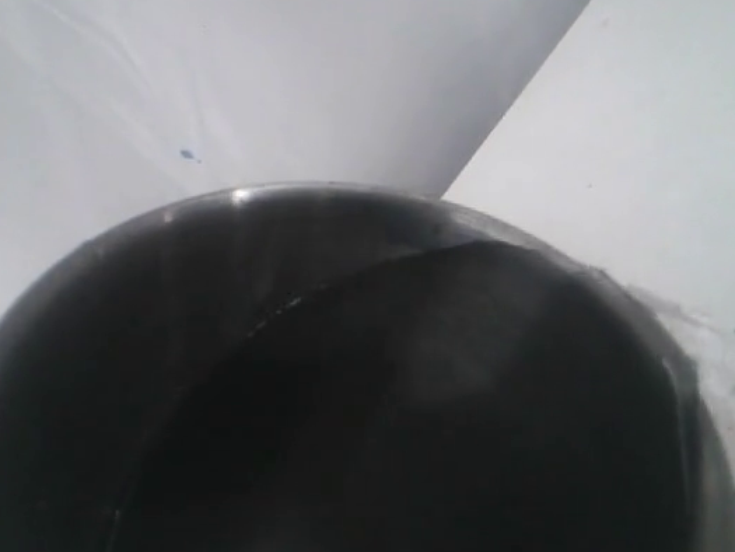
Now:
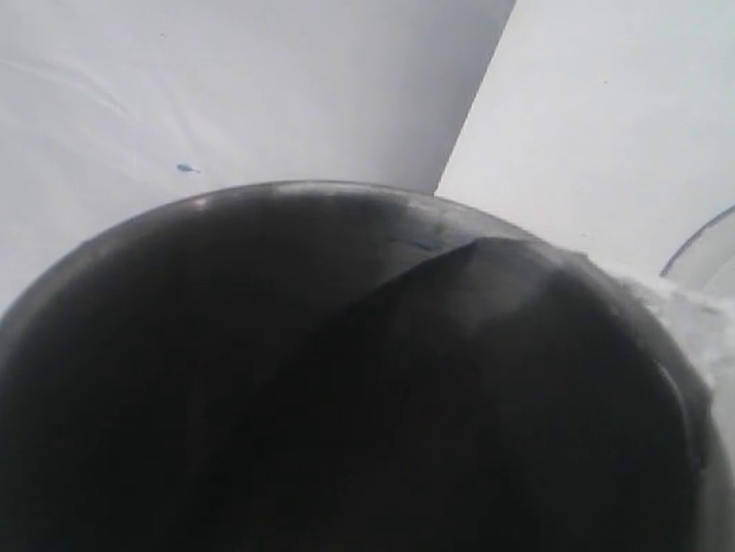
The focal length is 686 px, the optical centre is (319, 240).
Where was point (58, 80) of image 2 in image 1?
[93, 39]
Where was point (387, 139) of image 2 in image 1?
[377, 177]
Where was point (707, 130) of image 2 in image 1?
[670, 252]
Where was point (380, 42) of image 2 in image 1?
[395, 87]
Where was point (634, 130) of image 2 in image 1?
[606, 234]
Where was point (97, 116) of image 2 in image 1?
[120, 83]
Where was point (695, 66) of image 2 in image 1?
[672, 192]
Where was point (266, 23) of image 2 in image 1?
[299, 40]
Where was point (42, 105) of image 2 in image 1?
[71, 58]
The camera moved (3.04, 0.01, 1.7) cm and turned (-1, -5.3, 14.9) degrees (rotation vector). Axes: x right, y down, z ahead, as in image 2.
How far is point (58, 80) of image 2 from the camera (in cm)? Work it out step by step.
Match in image 1: (93, 39)
Lens distortion: small
Without the rotation = (93, 39) rotated by (1, 5.3, -14.9) degrees = (116, 87)
Disparity in x = 116 - 58 = 58 px
Pixels from centre = 116 - 319 = -203 px
Depth = (focal length · move right - pixels from centre · move ahead) / disparity = (686 · 3.04 - (-203) · 1.7) / 58 = (2085.44 - (-345.1)) / 58 = 2430.54 / 58 = 41.9 cm
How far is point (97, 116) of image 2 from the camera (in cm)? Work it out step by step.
Match in image 1: (120, 83)
Lens distortion: small
Without the rotation = (120, 83) rotated by (1, 5.3, -14.9) degrees = (152, 122)
Disparity in x = 152 - 97 = 55 px
Pixels from centre = 152 - 319 = -167 px
Depth = (focal length · move right - pixels from centre · move ahead) / disparity = (686 · 3.04 - (-167) · 1.7) / 55 = (2085.44 - (-283.9)) / 55 = 2369.34 / 55 = 43.1 cm
